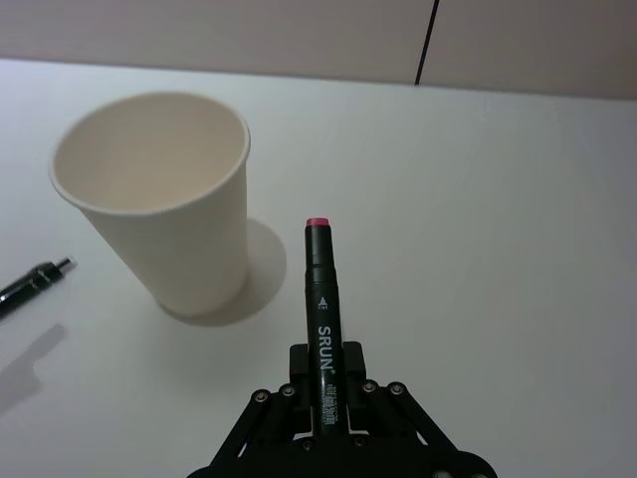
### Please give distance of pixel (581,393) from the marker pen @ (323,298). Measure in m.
Around 0.195 meters.

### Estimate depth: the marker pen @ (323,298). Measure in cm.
I'd say 17.0 centimeters.

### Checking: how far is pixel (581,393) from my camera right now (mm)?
The camera is 245 millimeters from pixel (581,393).

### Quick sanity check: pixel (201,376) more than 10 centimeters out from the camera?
Yes

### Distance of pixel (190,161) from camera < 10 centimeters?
No

